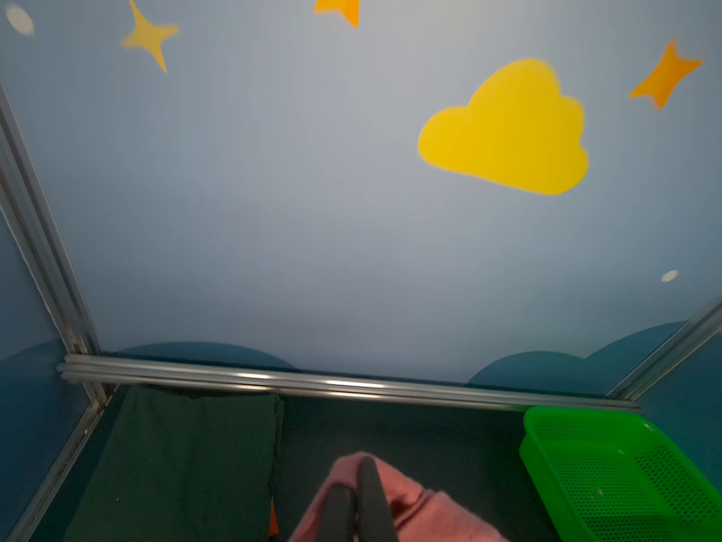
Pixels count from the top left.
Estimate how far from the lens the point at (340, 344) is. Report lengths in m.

0.591 m

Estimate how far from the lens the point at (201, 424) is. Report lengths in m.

0.457 m

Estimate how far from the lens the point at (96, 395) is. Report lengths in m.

0.527 m

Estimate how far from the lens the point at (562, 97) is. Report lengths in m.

0.385 m

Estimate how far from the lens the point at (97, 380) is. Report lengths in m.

0.481 m

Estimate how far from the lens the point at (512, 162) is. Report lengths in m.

0.423 m

